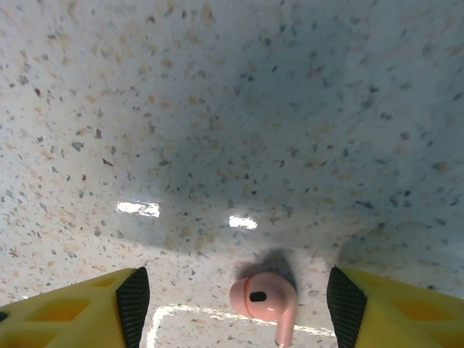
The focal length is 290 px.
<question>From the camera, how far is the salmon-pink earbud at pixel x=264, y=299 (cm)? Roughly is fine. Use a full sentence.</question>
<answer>The salmon-pink earbud at pixel x=264, y=299 lies at roughly 9 cm from the camera.</answer>
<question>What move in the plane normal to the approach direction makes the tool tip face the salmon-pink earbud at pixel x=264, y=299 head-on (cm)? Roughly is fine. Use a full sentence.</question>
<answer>In the wrist camera view, aligning the jaws with the salmon-pink earbud at pixel x=264, y=299 takes a move of 1 cm to the right and 0 cm down.</answer>
